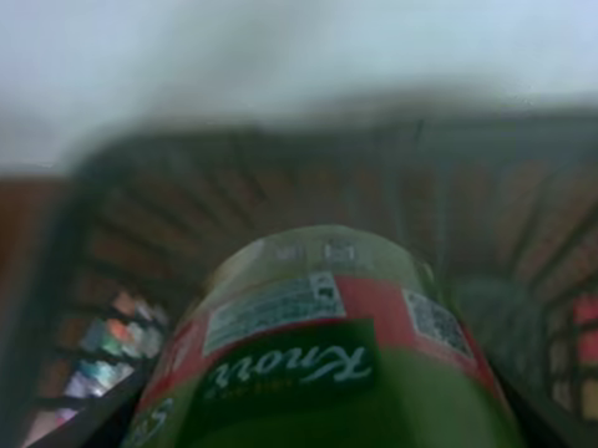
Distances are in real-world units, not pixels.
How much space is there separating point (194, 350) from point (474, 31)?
35.7cm

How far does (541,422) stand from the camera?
0.059 meters

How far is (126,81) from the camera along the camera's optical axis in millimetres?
433

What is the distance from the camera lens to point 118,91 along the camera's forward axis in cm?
45.0

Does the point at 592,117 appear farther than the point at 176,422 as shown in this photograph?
Yes

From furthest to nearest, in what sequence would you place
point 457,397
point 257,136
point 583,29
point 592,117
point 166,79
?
point 166,79
point 583,29
point 257,136
point 592,117
point 457,397

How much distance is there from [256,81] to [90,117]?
22.6cm

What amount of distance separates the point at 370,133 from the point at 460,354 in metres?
0.200

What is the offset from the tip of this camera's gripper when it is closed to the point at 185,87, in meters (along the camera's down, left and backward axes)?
(-0.177, 0.125, -0.335)

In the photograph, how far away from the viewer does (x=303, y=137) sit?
0.264 m

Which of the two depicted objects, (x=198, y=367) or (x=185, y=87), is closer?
(x=198, y=367)

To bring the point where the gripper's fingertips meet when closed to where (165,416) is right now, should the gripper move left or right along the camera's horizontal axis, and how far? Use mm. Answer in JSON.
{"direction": "left", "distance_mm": 26}

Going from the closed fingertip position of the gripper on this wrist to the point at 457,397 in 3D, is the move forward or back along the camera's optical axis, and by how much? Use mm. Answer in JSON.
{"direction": "back", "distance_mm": 40}

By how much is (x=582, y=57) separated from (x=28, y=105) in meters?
0.583

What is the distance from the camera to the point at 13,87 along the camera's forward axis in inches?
18.36

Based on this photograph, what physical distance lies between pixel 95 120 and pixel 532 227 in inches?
19.22

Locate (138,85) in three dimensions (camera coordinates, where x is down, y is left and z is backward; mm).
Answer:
(-146, 167, -436)

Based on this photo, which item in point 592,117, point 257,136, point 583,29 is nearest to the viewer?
point 592,117

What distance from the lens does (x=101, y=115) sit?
494mm

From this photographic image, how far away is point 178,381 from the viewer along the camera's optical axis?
6.2 centimetres

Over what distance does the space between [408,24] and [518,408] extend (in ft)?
1.107

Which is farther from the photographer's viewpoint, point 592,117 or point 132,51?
point 132,51

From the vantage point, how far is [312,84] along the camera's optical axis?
39.9cm

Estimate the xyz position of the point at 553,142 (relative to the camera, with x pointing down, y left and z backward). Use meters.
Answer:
(-0.046, -0.144, -0.217)

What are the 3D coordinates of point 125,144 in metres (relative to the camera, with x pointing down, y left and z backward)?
(-0.059, 0.129, -0.311)

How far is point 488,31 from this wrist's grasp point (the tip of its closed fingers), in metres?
0.336

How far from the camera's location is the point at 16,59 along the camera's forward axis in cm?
42.1
